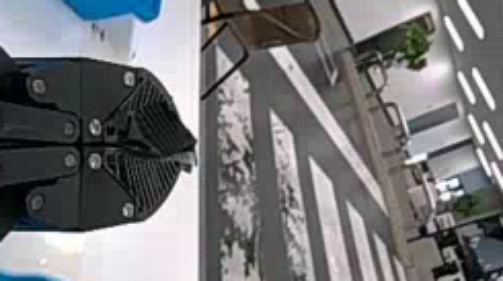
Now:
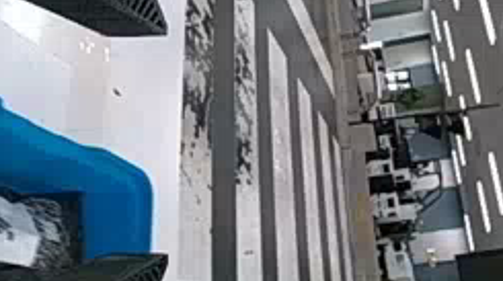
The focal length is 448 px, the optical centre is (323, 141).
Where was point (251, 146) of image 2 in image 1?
[307, 278]
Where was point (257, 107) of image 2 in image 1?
[309, 236]
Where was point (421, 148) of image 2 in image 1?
[491, 256]
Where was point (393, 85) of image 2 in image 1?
[446, 194]
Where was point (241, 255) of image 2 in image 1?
out of view
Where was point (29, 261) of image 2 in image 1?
out of view
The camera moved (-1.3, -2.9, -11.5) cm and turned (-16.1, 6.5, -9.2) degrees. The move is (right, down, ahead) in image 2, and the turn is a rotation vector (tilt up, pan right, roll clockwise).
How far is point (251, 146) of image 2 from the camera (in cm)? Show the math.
Same point in image 1: (307, 278)
Lens distortion: small
Corrected for the turn = (307, 278) rotated by (16.1, -6.5, 9.2) degrees = (246, 141)
Disparity in x = 246 - 251 = -5 px, too small to triangulate
Depth by eye ≈ 310.1 cm
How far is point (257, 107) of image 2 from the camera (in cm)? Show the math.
Same point in image 1: (309, 236)
Lens distortion: small
Corrected for the turn = (309, 236) rotated by (16.1, -6.5, 9.2) degrees = (253, 102)
Disparity in y = 102 - 107 = -5 px, too small to triangulate
Depth by eye ≈ 336.2 cm
